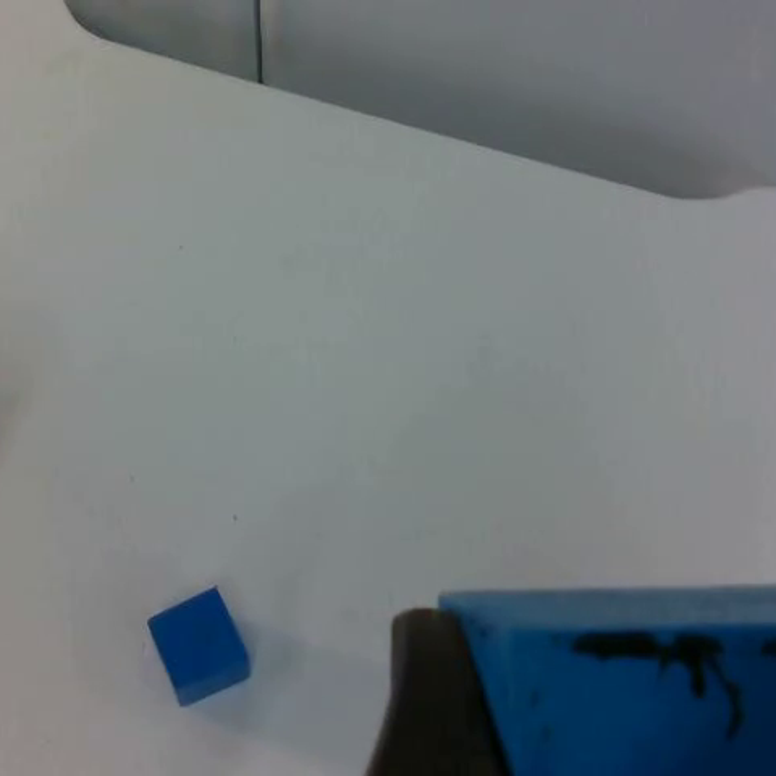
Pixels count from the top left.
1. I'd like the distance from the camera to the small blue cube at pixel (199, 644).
14.2 in
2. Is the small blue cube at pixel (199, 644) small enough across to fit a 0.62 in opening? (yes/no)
no
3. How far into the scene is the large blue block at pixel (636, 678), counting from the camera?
3.3 in
